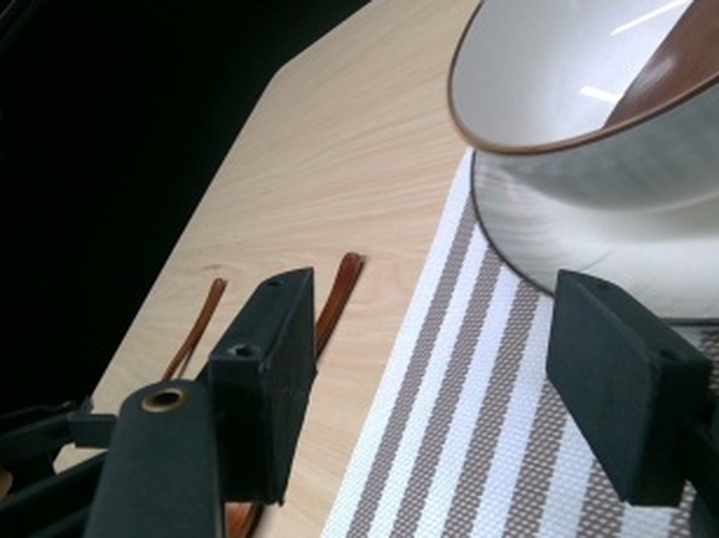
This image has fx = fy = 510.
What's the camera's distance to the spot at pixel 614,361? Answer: 75 millimetres
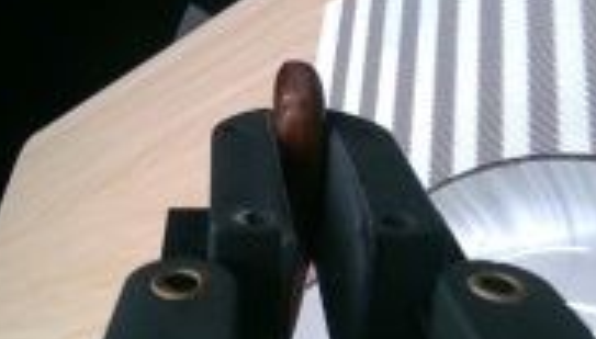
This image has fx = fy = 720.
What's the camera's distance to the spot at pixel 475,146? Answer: 291 millimetres
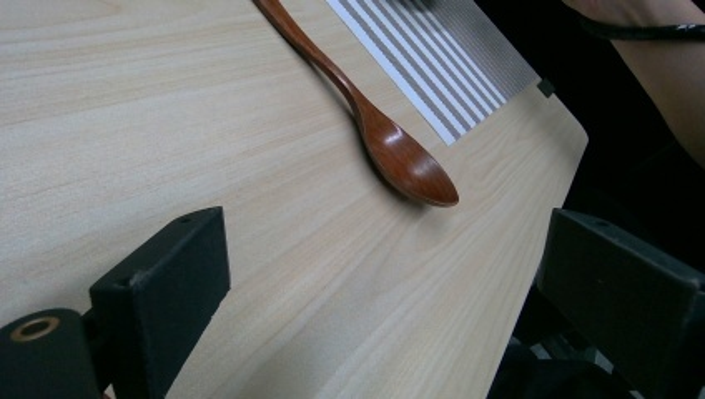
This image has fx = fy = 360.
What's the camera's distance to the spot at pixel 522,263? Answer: 233 millimetres
